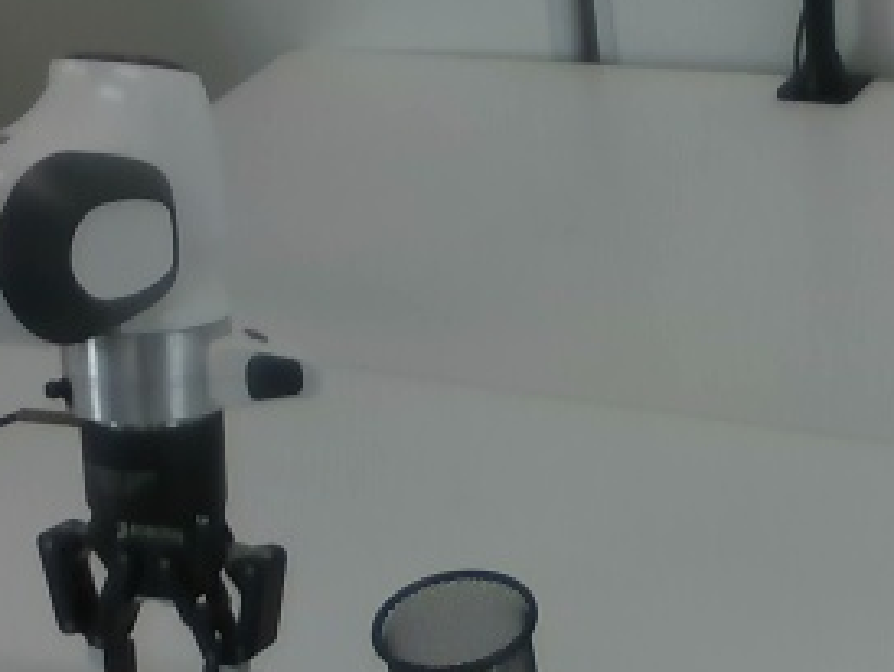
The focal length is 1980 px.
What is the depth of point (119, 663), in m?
1.096
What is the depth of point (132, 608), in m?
1.091
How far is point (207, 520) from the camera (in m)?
1.042
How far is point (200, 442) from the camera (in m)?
1.029
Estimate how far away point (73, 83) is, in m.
0.953
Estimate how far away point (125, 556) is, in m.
1.055
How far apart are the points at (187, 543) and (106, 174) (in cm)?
21.6
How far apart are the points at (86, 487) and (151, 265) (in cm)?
15.0
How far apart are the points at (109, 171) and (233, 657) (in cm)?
27.8
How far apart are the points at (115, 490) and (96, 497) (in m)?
0.015
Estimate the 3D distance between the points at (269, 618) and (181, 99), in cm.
27.8
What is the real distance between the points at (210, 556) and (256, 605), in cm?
3.6
